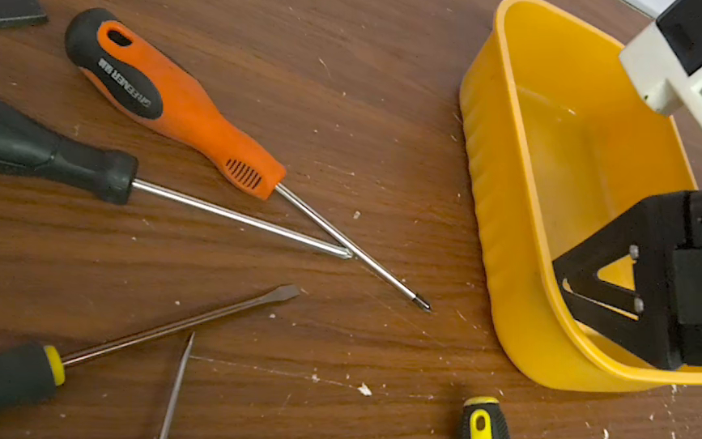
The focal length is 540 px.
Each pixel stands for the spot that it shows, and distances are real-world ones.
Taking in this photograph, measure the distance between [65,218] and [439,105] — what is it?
22.6 cm

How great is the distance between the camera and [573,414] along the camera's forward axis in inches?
11.92

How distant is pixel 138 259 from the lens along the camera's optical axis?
0.249 meters

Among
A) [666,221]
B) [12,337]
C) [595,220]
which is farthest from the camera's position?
[595,220]

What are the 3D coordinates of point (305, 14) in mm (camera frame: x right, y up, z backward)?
(-24, 118, -358)

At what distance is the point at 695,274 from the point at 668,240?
0.018m

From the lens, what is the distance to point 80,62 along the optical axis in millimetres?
262

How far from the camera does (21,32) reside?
0.906ft

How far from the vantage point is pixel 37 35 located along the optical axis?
0.279m

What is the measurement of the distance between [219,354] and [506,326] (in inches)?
5.75

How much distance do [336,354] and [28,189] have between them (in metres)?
0.139

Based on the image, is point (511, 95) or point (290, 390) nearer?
point (290, 390)

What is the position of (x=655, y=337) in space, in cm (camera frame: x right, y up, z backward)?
(12.5, -4.5, -20.1)

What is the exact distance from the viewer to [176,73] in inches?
10.36

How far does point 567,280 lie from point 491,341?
0.217ft

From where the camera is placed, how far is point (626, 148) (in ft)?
1.312

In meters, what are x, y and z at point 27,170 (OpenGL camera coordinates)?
(-0.119, 0.016, -0.237)

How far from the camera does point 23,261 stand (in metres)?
0.233

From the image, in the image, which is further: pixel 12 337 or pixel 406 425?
pixel 406 425

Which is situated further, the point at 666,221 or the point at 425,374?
the point at 425,374

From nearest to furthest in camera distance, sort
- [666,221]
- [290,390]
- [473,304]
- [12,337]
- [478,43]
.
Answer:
[666,221] < [12,337] < [290,390] < [473,304] < [478,43]

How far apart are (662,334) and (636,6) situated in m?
0.543

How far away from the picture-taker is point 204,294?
0.831 feet
